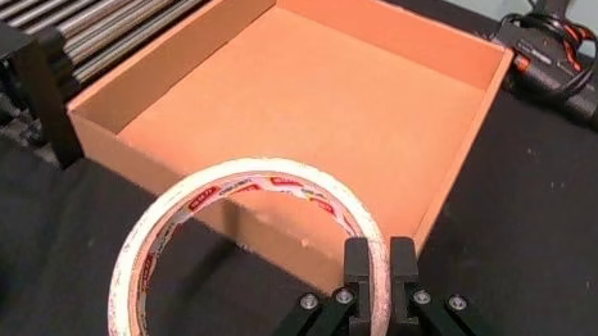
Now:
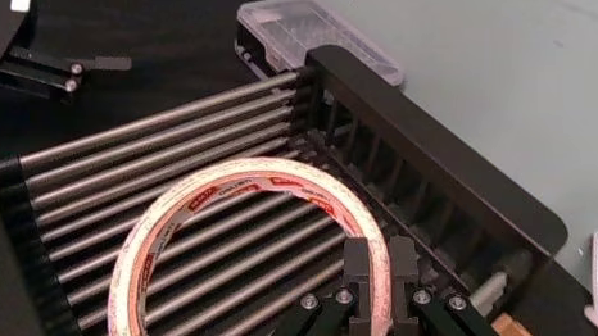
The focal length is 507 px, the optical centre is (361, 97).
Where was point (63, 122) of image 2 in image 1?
out of view
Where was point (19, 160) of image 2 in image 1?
out of view
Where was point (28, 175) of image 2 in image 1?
out of view
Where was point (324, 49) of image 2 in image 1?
out of view
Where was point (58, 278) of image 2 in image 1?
out of view
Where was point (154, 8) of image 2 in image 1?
out of view
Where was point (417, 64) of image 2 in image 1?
out of view
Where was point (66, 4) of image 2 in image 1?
out of view
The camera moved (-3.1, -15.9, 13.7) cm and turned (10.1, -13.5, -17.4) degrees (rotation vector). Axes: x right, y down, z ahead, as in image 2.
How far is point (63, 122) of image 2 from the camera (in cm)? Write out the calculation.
Match in image 1: out of view, so can't triangulate
Depth by eye ≈ 38.8 cm
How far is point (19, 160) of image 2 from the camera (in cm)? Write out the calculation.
Match in image 1: out of view, so can't triangulate
Depth by eye ≈ 25.5 cm
